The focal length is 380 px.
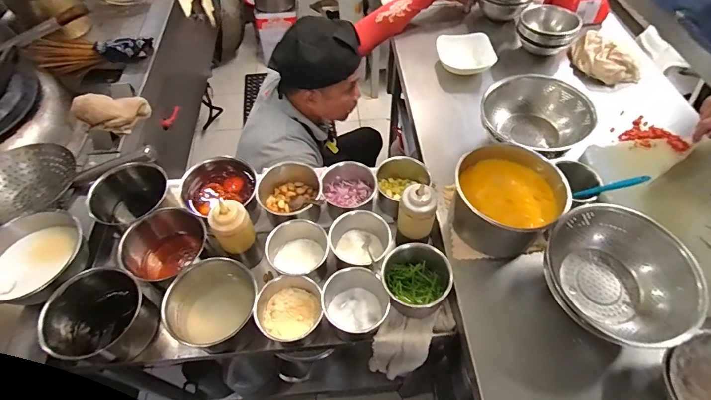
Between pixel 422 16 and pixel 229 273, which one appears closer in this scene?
pixel 229 273

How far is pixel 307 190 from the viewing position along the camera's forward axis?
2.832 feet

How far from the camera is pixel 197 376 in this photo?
980 millimetres

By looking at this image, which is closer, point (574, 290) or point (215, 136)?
point (574, 290)

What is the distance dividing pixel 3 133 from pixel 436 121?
1.014m

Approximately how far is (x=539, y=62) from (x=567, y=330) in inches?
28.74

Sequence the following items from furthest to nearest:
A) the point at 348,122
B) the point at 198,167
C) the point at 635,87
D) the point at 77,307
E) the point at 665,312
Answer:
the point at 348,122 → the point at 635,87 → the point at 198,167 → the point at 77,307 → the point at 665,312

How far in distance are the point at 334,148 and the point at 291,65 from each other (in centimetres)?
39.4

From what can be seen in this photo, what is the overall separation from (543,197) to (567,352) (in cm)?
26.9

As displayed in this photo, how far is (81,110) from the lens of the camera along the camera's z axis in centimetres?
88.8

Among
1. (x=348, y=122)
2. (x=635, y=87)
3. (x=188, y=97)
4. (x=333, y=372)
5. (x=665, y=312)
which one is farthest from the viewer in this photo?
(x=348, y=122)

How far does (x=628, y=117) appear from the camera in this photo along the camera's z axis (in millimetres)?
919

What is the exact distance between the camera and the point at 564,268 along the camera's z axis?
66.7 cm

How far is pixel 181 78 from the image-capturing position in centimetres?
135.4

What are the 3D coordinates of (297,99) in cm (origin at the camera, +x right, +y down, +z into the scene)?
(-14.6, -25.2, 95.5)

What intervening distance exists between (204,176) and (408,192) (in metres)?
0.437

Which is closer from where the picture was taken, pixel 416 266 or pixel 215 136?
pixel 416 266

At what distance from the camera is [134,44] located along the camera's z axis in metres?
1.094

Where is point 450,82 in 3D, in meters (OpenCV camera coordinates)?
(0.263, -0.325, 1.049)

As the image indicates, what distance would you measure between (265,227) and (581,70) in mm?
913

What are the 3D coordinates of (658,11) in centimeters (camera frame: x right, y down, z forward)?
(36.6, -22.7, 45.9)

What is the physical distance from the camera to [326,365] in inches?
44.65

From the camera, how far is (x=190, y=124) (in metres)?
1.425
